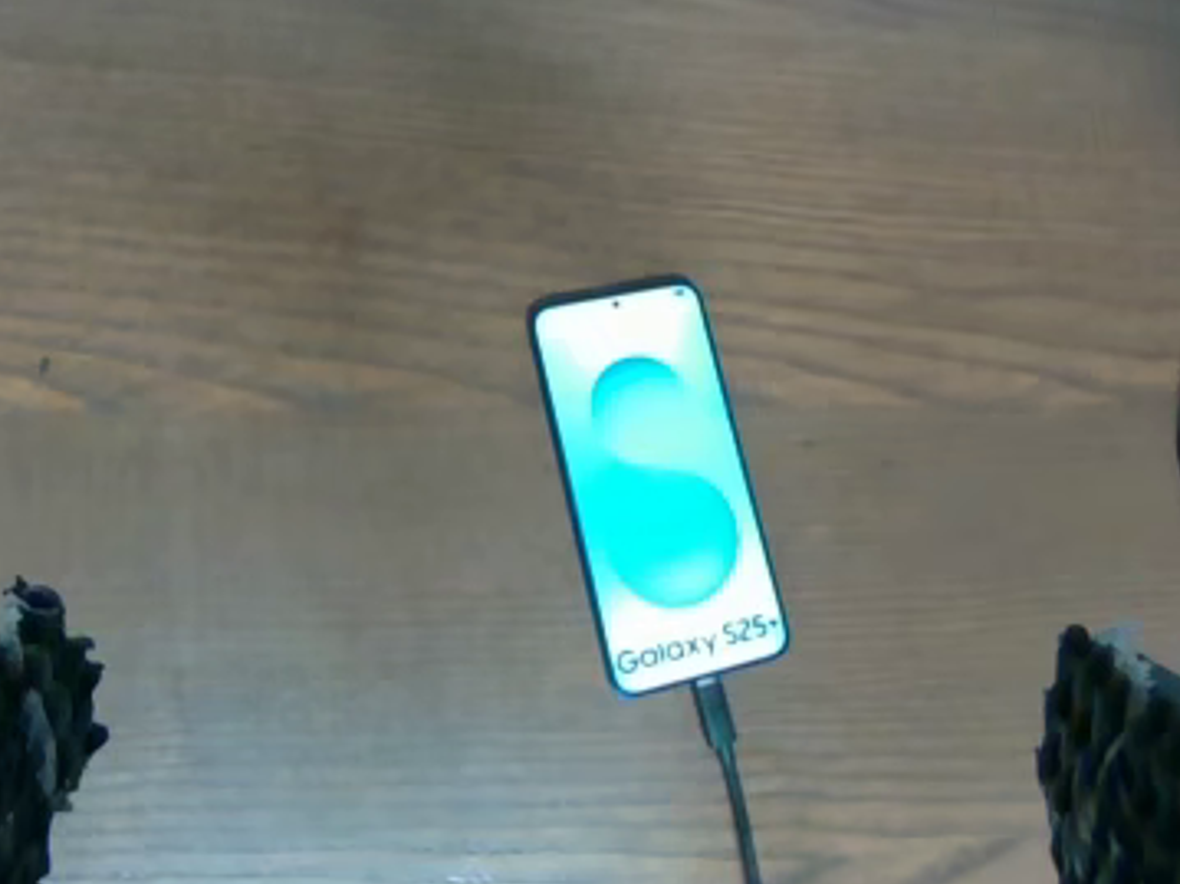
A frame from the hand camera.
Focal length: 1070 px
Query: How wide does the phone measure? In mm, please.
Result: 73 millimeters
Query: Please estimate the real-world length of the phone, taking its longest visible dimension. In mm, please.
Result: 160 millimeters
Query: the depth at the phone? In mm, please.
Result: 418 millimeters
